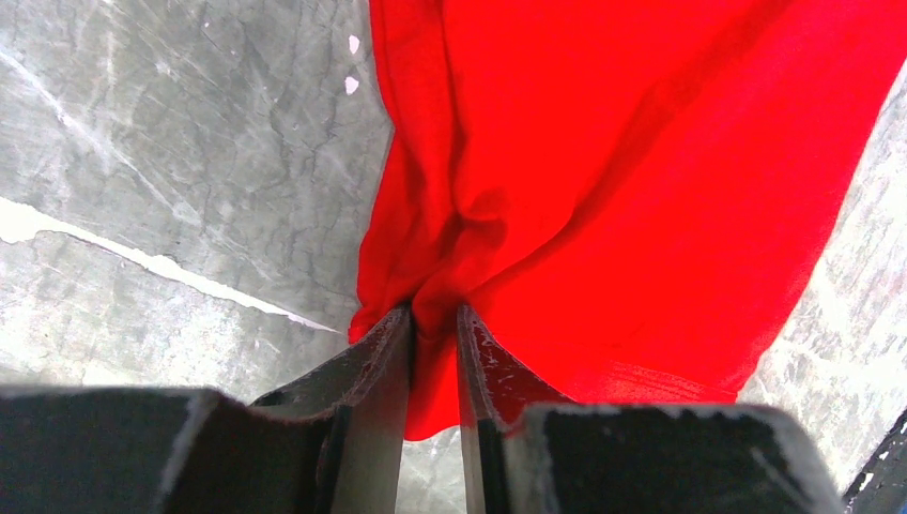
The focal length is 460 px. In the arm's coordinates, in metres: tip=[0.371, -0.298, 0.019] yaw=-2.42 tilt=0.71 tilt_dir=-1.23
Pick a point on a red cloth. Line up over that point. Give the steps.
Red cloth: pixel (631, 136)
Going straight down, the gripper lands at: (433, 314)
Error right in the picture ≈ 0.068 m
Error up in the picture ≈ 0.056 m
Picture right, in the arm's axes = (cos(yaw), sin(yaw)) = (cos(-2.42), sin(-2.42)) = (-0.751, -0.661)
Picture up, in the arm's axes = (-sin(yaw), cos(yaw)) = (0.661, -0.751)
Move = error right · picture right + error up · picture up = 0.068 · (-0.751, -0.661) + 0.056 · (0.661, -0.751) = (-0.014, -0.087) m
Target = tip + move = (0.371, -0.298) + (-0.014, -0.087) = (0.357, -0.385) m
Length of the move = √((-0.014)² + (-0.087)²) = 0.088 m
Lined up before moving (within 0.02 m)? 0.088 ≥ 0.02, so no
